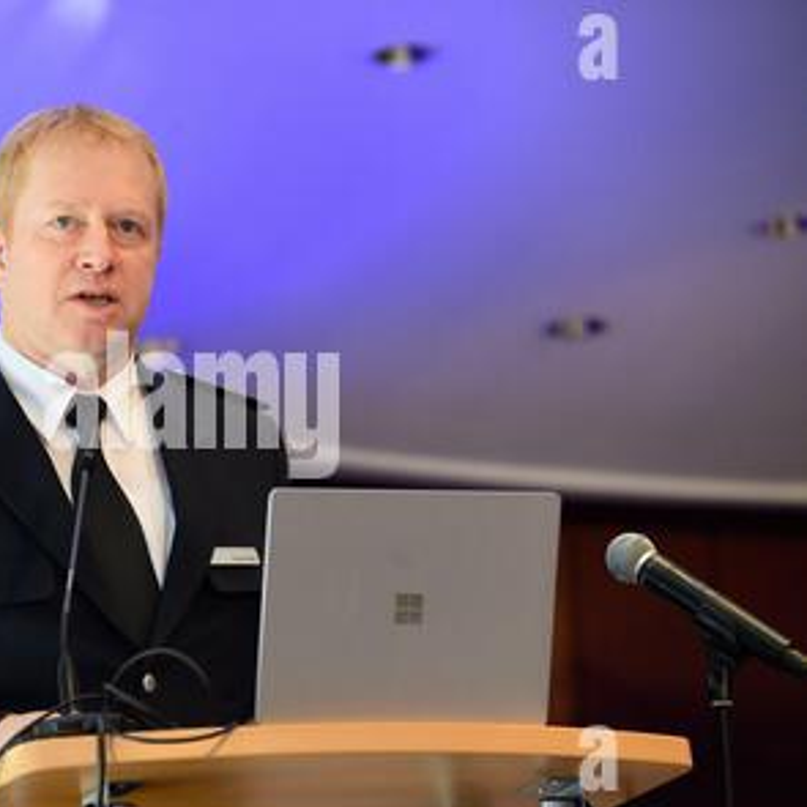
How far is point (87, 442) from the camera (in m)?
3.879
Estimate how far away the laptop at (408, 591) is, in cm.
357.0
